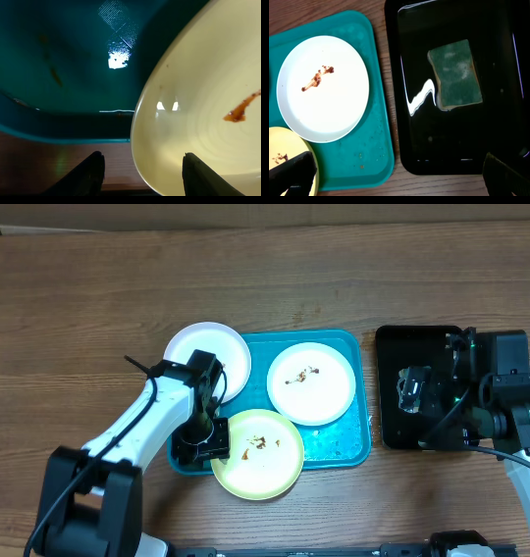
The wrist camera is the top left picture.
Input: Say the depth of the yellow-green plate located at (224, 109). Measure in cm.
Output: roughly 10.4 cm
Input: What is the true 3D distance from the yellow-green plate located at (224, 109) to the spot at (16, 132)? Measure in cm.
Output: roughly 12.8 cm
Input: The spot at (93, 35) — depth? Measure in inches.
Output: roughly 3.5 in
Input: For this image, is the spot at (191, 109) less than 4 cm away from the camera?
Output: no
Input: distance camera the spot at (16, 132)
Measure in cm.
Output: roughly 11.3 cm
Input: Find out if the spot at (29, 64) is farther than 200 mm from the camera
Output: no
